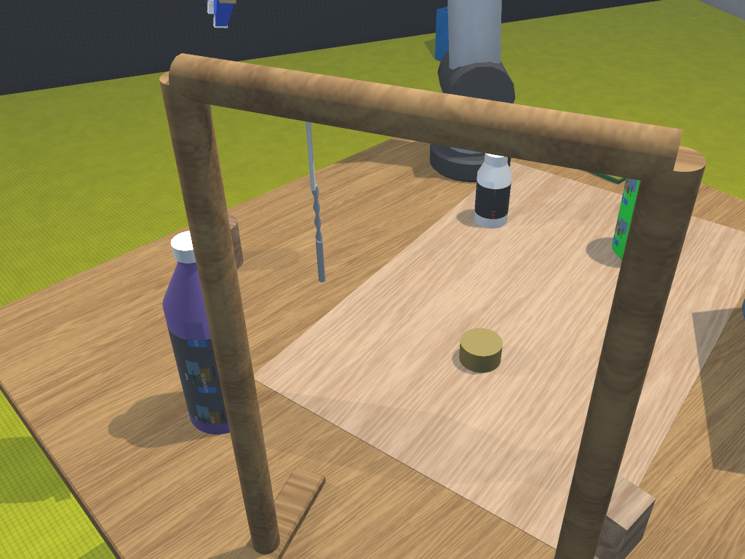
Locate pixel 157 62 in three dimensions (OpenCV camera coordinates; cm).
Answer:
(-109.3, -110.4, 378.4)

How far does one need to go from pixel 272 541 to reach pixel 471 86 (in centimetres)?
67.1

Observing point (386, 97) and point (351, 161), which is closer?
point (386, 97)

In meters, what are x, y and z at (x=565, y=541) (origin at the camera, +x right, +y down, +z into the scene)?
(0.116, 0.157, 0.448)

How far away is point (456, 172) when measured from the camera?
1098 millimetres

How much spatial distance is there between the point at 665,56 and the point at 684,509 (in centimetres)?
370.8

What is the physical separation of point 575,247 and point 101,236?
6.734 ft

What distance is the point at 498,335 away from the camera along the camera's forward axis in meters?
0.797

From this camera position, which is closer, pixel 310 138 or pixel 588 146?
pixel 588 146

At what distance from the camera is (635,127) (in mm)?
295

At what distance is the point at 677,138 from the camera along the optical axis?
289 mm

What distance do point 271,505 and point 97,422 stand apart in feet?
0.842

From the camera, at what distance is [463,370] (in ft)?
2.595

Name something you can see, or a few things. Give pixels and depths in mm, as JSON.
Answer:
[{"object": "cap", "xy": [480, 350], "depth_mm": 779}, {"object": "block", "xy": [624, 520], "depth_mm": 578}]

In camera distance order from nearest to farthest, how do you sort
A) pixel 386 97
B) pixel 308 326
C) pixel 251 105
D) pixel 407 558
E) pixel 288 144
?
pixel 386 97 < pixel 251 105 < pixel 407 558 < pixel 308 326 < pixel 288 144

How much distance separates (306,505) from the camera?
2.123ft

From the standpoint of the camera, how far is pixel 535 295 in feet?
2.919

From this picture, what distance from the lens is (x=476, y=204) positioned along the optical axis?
1.001 metres
